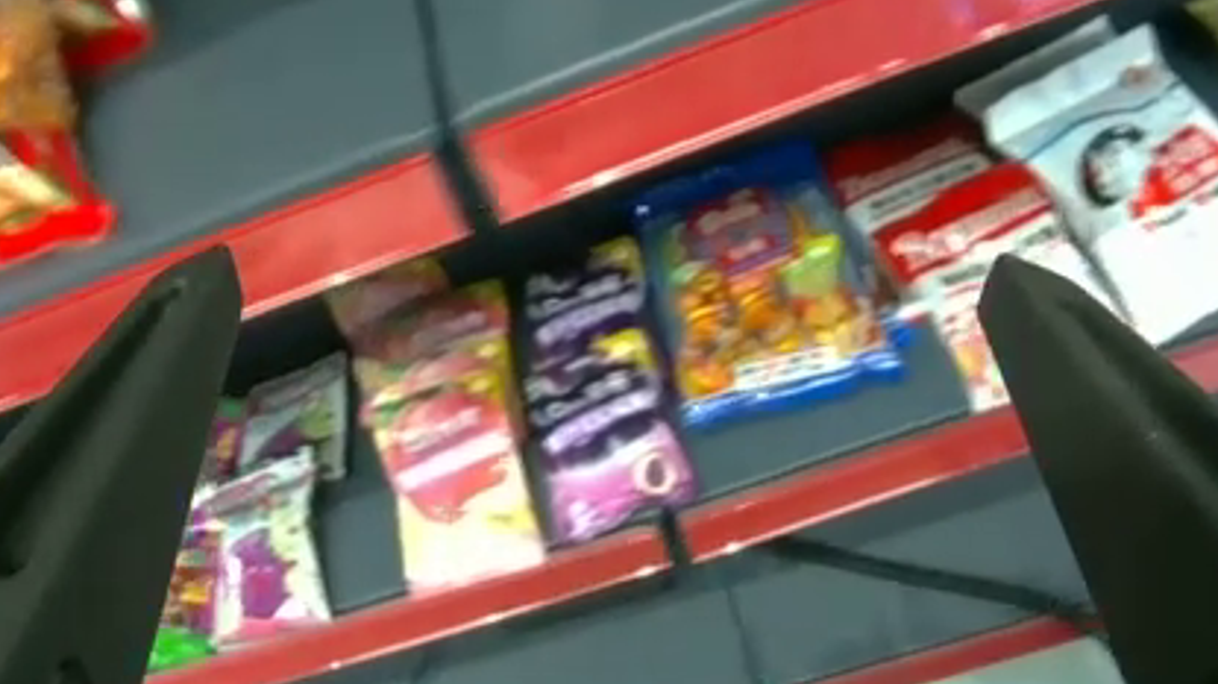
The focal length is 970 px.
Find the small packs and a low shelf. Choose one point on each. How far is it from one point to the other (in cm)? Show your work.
Small packs: pixel (606, 371), depth ≈ 78.6 cm
Low shelf: pixel (928, 4), depth ≈ 36.9 cm
Offset in the image plane ≈ 18.5 cm
Depth offset = 78.6 − 36.9 = 41.7 cm
Straight-line distance = √(offset in the image plane² + depth offset²) = √(18.5² + 41.7²) = 45.6 cm
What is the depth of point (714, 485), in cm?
71.7
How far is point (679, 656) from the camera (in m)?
1.05
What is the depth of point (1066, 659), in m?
1.01
